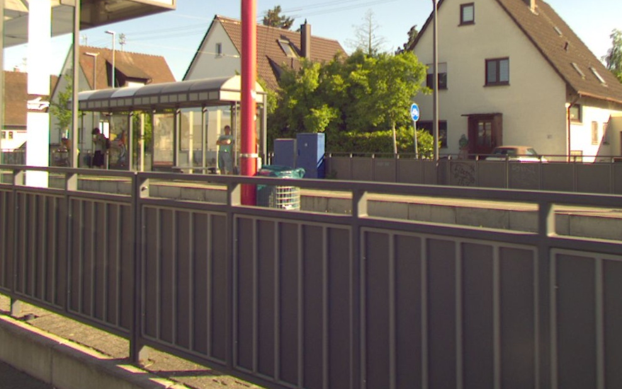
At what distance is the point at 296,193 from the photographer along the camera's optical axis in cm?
1453

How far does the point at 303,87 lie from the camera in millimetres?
30475

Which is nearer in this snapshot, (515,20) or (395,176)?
(395,176)

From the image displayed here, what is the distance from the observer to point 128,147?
75.1ft

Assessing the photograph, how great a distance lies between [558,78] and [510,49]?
2.57m

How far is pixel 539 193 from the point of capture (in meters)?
13.4

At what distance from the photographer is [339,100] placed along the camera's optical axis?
94.0ft

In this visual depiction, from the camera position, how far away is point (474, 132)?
98.1ft

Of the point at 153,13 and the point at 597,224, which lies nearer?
the point at 153,13

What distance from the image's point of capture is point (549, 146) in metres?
27.4

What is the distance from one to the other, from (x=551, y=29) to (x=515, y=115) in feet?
25.7

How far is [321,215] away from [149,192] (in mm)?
6218

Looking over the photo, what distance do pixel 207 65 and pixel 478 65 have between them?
1956cm

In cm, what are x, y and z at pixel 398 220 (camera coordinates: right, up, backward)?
(170, -47, -1229)

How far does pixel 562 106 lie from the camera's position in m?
26.9

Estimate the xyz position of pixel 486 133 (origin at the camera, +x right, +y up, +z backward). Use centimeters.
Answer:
(830, 279, -2961)

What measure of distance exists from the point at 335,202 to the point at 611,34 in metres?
56.2

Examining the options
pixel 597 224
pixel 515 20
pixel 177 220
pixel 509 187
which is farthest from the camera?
pixel 515 20

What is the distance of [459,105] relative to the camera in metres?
30.0

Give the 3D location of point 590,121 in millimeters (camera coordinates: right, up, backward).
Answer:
(13048, 3329, -29386)

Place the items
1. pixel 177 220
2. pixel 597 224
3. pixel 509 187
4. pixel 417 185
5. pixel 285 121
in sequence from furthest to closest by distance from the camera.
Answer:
pixel 285 121, pixel 417 185, pixel 509 187, pixel 177 220, pixel 597 224

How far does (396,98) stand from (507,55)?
328 inches

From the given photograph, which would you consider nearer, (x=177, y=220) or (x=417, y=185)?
(x=177, y=220)
